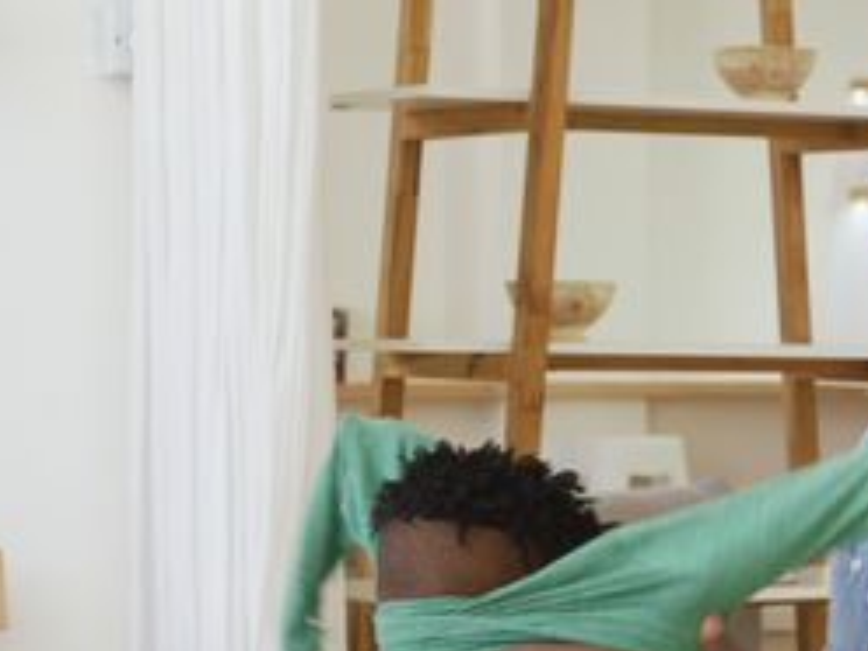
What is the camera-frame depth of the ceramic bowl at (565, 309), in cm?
507.4
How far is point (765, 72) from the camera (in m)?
5.059
